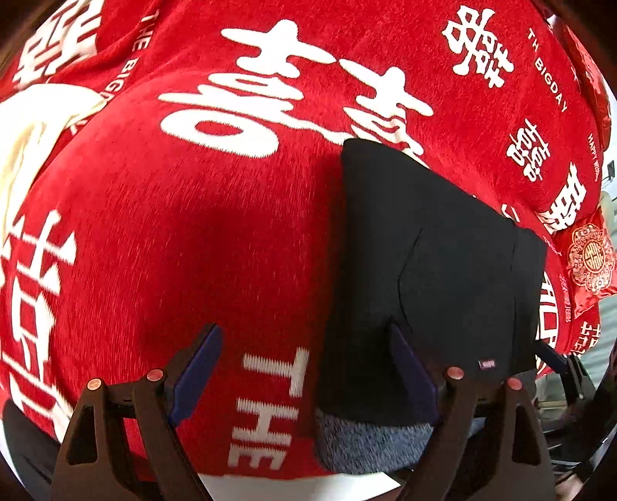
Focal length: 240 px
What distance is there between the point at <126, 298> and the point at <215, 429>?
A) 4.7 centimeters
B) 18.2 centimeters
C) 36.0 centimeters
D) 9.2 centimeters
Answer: D
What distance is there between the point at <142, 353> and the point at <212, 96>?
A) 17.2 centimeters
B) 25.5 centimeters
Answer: B
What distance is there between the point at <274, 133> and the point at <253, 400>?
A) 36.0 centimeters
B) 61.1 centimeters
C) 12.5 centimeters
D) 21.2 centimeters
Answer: D
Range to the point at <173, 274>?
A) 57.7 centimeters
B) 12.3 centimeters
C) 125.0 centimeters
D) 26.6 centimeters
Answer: B
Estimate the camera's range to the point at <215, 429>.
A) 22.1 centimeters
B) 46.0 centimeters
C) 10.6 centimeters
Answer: C
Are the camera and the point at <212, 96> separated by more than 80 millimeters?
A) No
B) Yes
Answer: B
